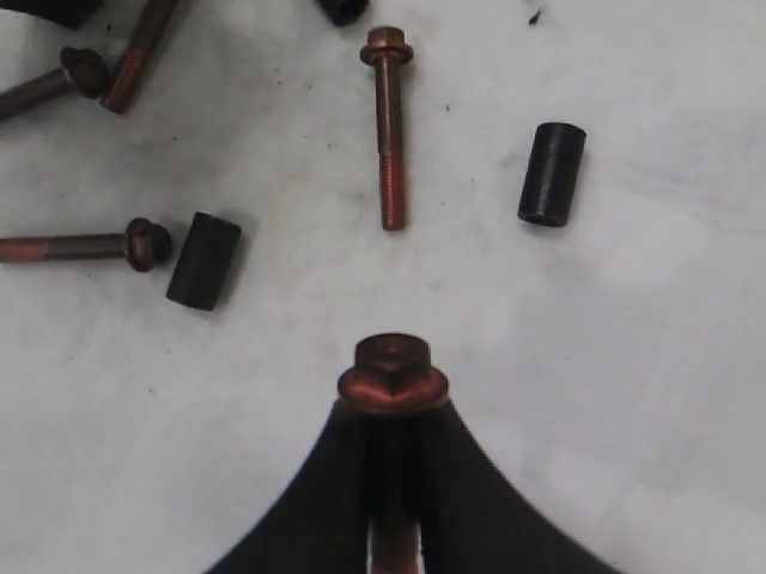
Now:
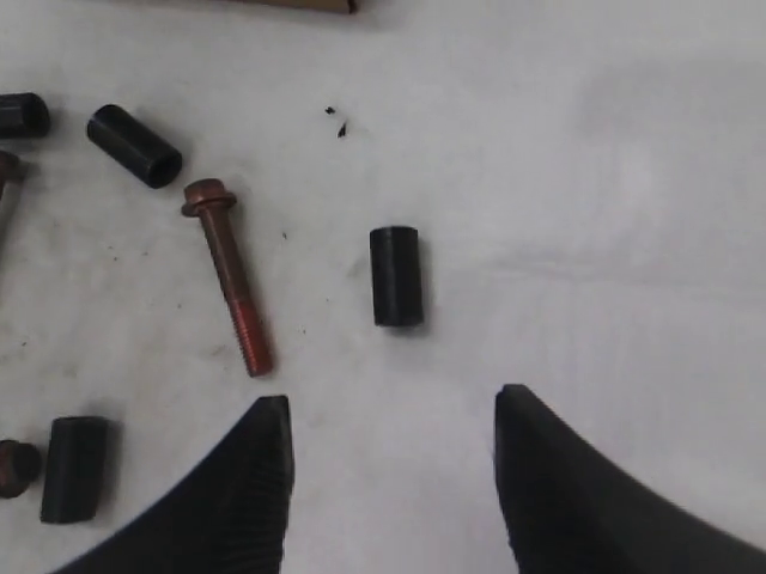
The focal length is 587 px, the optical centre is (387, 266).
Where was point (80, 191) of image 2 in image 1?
[260, 8]
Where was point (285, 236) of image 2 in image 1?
[448, 108]
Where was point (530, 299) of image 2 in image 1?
[670, 233]
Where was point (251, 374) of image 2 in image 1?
[384, 227]
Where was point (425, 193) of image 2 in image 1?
[598, 103]
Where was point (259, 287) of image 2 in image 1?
[410, 149]
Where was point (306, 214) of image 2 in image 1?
[475, 92]
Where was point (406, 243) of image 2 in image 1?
[573, 144]
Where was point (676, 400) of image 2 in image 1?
out of view
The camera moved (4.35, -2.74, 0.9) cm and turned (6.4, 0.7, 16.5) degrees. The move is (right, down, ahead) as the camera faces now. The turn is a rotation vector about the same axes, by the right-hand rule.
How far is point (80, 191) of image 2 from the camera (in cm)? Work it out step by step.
Match in image 1: (260, 8)
Lens distortion: small
Corrected for the turn = (260, 8) rotated by (-6.4, -0.7, -16.5) degrees = (201, 127)
Shift in x = 201 - 80 = 121 px
Pixels from centre = 201 - 387 = -186 px
Depth = (focal length · move right - pixels from centre · move ahead) / shift = (587 · 4.35 - (-186) · 0.9) / 121 = (2553.45 - (-167.4)) / 121 = 2720.85 / 121 = 22.5 cm
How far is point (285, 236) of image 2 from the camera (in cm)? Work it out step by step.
Match in image 1: (448, 108)
Lens distortion: small
Corrected for the turn = (448, 108) rotated by (-6.4, -0.7, -16.5) degrees = (403, 166)
Shift in x = 403 - 285 = 118 px
Pixels from centre = 403 - 387 = 16 px
Depth = (focal length · move right - pixels from centre · move ahead) / shift = (587 · 4.35 - 16 · 0.9) / 118 = (2553.45 - 14.4) / 118 = 2539.05 / 118 = 21.5 cm
